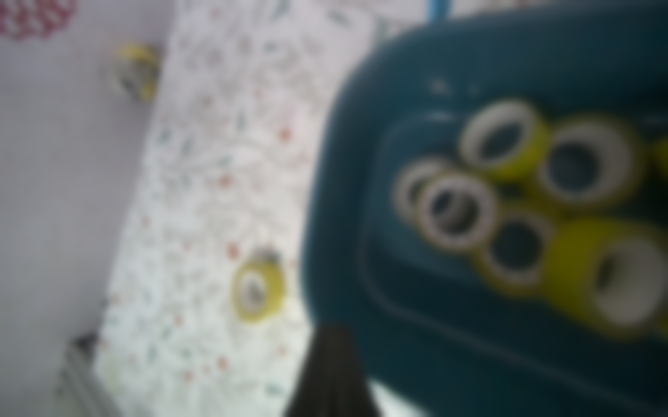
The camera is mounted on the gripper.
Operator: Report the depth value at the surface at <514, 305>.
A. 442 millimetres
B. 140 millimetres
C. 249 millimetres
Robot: B
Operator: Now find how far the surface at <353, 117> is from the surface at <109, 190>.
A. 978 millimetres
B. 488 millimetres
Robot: B
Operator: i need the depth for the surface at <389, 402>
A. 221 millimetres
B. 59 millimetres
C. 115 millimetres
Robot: C
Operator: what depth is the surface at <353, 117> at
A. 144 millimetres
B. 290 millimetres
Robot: A
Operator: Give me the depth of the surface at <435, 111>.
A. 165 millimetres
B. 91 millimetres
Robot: A
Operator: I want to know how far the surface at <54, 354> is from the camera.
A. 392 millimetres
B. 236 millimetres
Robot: A
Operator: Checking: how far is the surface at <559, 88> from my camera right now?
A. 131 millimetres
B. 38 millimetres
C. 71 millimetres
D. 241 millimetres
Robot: A
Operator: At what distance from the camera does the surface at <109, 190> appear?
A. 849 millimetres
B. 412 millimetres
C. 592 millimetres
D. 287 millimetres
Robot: B
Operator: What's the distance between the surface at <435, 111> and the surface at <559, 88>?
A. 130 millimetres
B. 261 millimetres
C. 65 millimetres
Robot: C
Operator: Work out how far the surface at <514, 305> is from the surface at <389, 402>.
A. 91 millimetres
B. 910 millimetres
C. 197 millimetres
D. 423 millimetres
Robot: A
